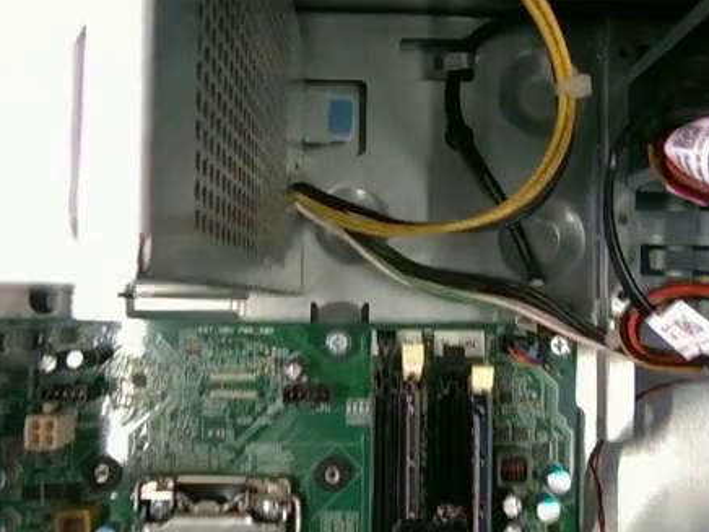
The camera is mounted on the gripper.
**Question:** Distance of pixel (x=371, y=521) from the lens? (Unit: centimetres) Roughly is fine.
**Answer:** Pixel (x=371, y=521) appears at a camera distance of 21cm.

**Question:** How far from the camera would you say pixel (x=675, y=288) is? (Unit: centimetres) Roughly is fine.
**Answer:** The camera sees pixel (x=675, y=288) at a depth of 17cm.

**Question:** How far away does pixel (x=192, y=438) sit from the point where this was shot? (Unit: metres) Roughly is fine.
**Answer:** In this image, the depth of pixel (x=192, y=438) is roughly 0.21m.

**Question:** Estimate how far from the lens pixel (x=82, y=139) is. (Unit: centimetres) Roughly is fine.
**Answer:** Pixel (x=82, y=139) is at a depth of 7cm.

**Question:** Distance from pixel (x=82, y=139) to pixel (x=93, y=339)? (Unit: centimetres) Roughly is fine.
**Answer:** The Euclidean distance from pixel (x=93, y=339) to pixel (x=82, y=139) measures 16cm.

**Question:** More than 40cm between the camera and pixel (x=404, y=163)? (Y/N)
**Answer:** N

